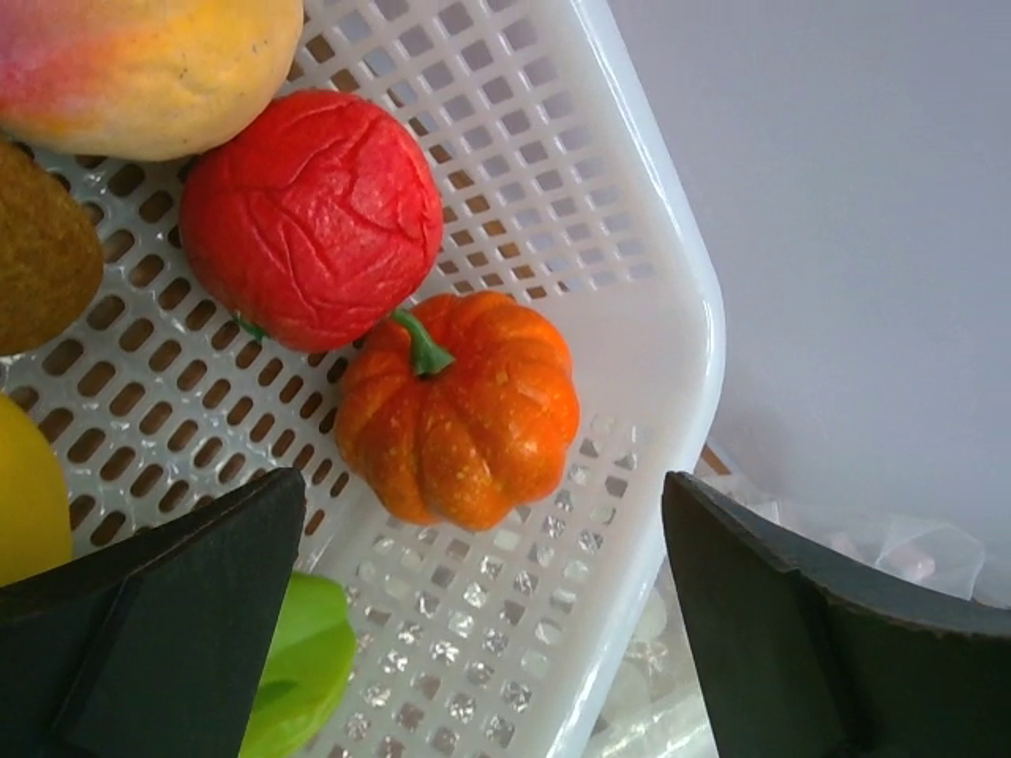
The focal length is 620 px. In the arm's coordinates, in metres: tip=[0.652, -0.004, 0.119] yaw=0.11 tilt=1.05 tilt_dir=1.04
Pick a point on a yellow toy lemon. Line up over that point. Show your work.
Yellow toy lemon: pixel (37, 545)
Going straight down, the gripper lands at: (353, 454)
Gap right in the image ≈ -0.080 m
Gap up in the image ≈ -0.005 m
Image right, in the arm's axes = (cos(yaw), sin(yaw)) = (cos(0.11), sin(0.11)) = (0.994, 0.110)
Image up, in the arm's axes = (-sin(yaw), cos(yaw)) = (-0.110, 0.994)
Move = gap right × image right + gap up × image up = -0.080 × (0.994, 0.110) + (-0.005) × (-0.110, 0.994) = (-0.079, -0.014) m
Goal = tip + move = (0.652, -0.004) + (-0.079, -0.014) = (0.573, -0.018) m
Distance to move = √((-0.079)² + (-0.014)²) = 0.080 m
Lined up already (within 0.02 m)? 0.080 ≥ 0.02, so no
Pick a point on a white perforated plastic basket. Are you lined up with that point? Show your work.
White perforated plastic basket: pixel (493, 632)
Going straight down, the gripper lands at: (353, 454)
Gap right in the image ≈ 0.036 m
Gap up in the image ≈ -0.060 m
Image right, in the arm's axes = (cos(yaw), sin(yaw)) = (cos(0.11), sin(0.11)) = (0.994, 0.110)
Image up, in the arm's axes = (-sin(yaw), cos(yaw)) = (-0.110, 0.994)
Move = gap right × image right + gap up × image up = 0.036 × (0.994, 0.110) + (-0.060) × (-0.110, 0.994) = (0.042, -0.056) m
Goal = tip + move = (0.652, -0.004) + (0.042, -0.056) = (0.694, -0.060) m
Distance to move = √(0.042² + (-0.056)²) = 0.070 m
Lined up (within 0.02 m)? 0.070 ≥ 0.02, so no
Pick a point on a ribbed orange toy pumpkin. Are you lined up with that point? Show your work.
Ribbed orange toy pumpkin: pixel (458, 414)
Going straight down, the gripper lands at: (353, 454)
Gap right in the image ≈ 0.021 m
Gap up in the image ≈ 0.013 m
Image right, in the arm's axes = (cos(yaw), sin(yaw)) = (cos(0.11), sin(0.11)) = (0.994, 0.110)
Image up, in the arm's axes = (-sin(yaw), cos(yaw)) = (-0.110, 0.994)
Move = gap right × image right + gap up × image up = 0.021 × (0.994, 0.110) + 0.013 × (-0.110, 0.994) = (0.019, 0.015) m
Goal = tip + move = (0.652, -0.004) + (0.019, 0.015) = (0.671, 0.011) m
Distance to move = √(0.019² + 0.015²) = 0.024 m
Lined up (within 0.02 m)? 0.024 ≥ 0.02, so no
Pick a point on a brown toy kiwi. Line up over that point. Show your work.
Brown toy kiwi: pixel (51, 248)
Going straight down, the gripper lands at: (353, 454)
Gap right in the image ≈ -0.075 m
Gap up in the image ≈ 0.052 m
Image right, in the arm's axes = (cos(yaw), sin(yaw)) = (cos(0.11), sin(0.11)) = (0.994, 0.110)
Image up, in the arm's axes = (-sin(yaw), cos(yaw)) = (-0.110, 0.994)
Move = gap right × image right + gap up × image up = -0.075 × (0.994, 0.110) + 0.052 × (-0.110, 0.994) = (-0.080, 0.043) m
Goal = tip + move = (0.652, -0.004) + (-0.080, 0.043) = (0.572, 0.039) m
Distance to move = √((-0.080)² + 0.043²) = 0.091 m
Lined up already (within 0.02 m)? 0.091 ≥ 0.02, so no
